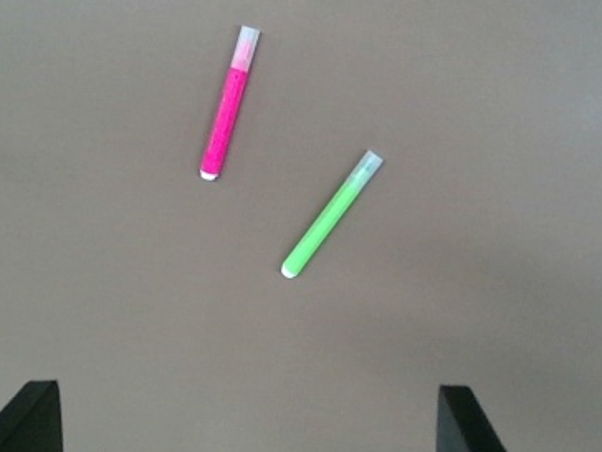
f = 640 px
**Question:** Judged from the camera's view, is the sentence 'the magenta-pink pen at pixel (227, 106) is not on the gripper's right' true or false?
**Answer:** true

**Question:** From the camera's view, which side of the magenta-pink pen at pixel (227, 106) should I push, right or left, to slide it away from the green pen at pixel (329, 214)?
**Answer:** right

